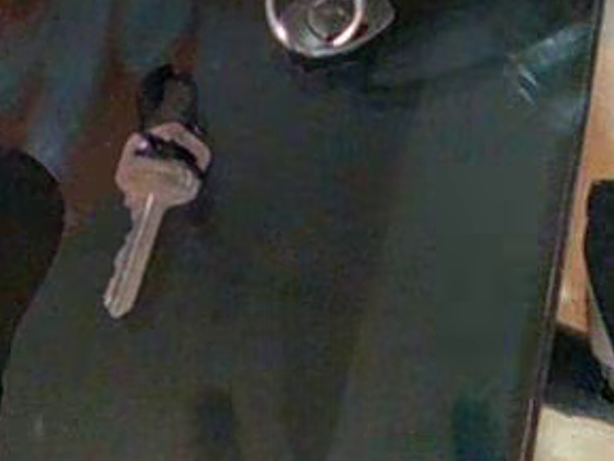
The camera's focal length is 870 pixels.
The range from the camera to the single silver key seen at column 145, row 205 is 21.2cm.
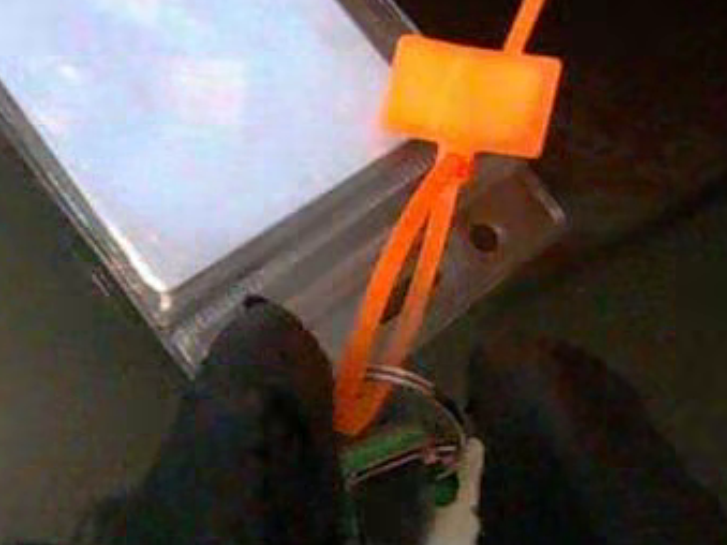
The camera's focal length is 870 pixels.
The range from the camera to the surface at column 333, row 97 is 12.9cm.
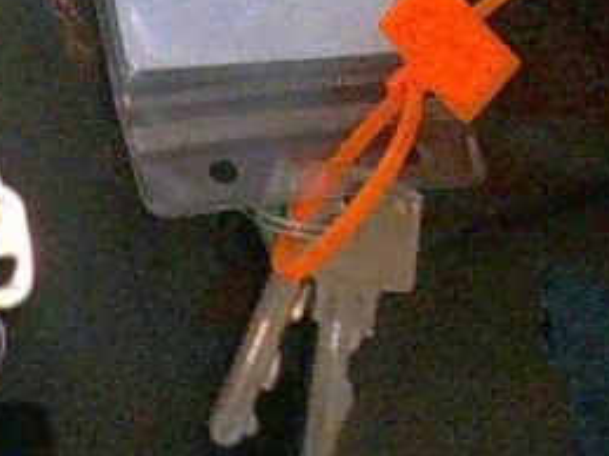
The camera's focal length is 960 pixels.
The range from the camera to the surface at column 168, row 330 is 14.6cm.
